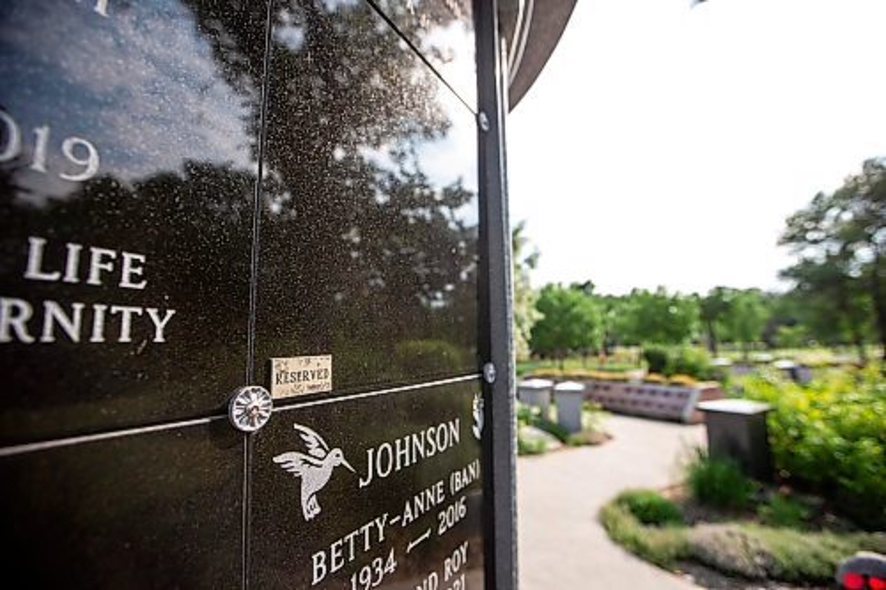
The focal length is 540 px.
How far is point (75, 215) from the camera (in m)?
0.351
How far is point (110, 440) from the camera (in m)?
0.356
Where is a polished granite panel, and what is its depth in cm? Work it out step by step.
Position in the image: (373, 498)
Edge pixels: (252, 527), (479, 461)
Size in the image = √((479 − 252)² + (527 − 461)²) = 236 px
Physical size ≈ 22.0 cm
Distance from the camera = focal length × physical size / size in the image = 540 × 22.0 / 236 = 50.3 cm
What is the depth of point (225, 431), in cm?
40.2
